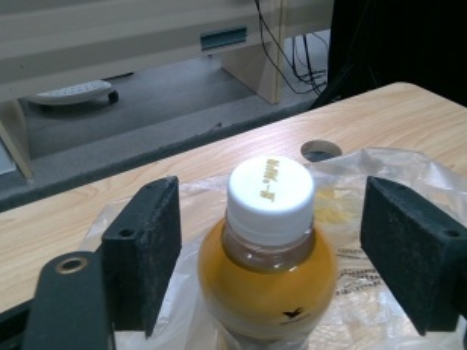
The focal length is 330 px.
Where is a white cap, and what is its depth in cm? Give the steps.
Location: (270, 185)
Edges: (269, 156), (269, 244)
Size in the image = 244 - 156 = 88 px
Real size: about 3.1 cm
Distance = focal length * real size / size in the image = 330 * 3.1 / 88 = 11.6 cm
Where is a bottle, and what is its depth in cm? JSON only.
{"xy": [266, 256], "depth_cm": 11.3}
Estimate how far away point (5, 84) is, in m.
1.082
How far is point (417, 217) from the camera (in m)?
0.078
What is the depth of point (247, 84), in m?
1.825
